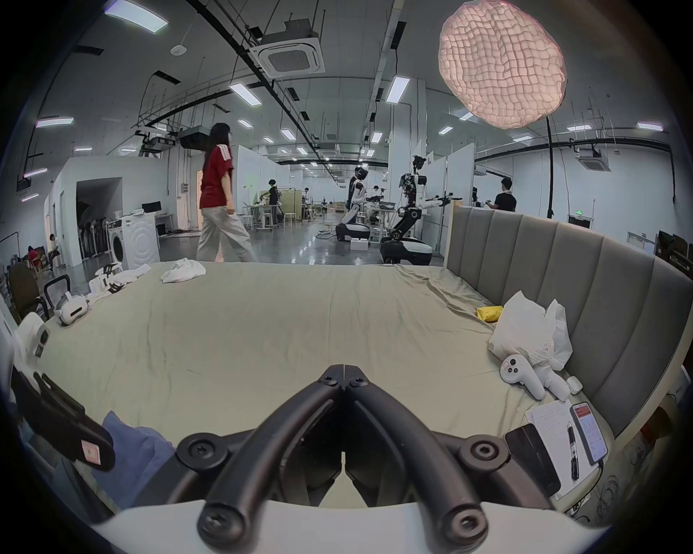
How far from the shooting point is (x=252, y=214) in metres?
5.784

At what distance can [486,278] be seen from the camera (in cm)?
69.8

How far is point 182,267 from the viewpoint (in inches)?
30.95

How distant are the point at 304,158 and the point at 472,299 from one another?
291.82 inches

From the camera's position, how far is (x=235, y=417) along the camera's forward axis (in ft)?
0.824

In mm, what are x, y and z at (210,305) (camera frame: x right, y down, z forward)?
(-449, 94, 580)

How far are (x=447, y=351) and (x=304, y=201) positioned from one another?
6663 millimetres

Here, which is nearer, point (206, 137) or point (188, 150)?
point (206, 137)

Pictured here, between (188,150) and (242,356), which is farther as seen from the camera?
(188,150)

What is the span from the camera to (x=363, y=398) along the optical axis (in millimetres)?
73

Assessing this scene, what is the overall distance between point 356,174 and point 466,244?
3630 mm

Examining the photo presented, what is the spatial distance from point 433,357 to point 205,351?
0.525 metres

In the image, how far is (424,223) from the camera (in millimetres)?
4055

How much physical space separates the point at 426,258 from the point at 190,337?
262.8cm

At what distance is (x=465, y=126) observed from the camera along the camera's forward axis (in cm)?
500.4

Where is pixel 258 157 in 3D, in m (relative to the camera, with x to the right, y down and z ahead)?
(-3.098, -4.195, 5.974)

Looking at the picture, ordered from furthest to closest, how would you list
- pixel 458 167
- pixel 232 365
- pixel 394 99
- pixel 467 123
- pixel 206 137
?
pixel 467 123, pixel 206 137, pixel 394 99, pixel 458 167, pixel 232 365

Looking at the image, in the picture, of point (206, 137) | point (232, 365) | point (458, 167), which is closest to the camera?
point (232, 365)

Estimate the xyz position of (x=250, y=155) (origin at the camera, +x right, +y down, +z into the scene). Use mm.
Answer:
(-3278, -4159, 5684)

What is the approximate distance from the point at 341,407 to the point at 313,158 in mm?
7749

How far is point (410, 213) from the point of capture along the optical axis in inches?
99.68

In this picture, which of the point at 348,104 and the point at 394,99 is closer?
the point at 394,99

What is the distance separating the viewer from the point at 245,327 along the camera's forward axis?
49.3 cm
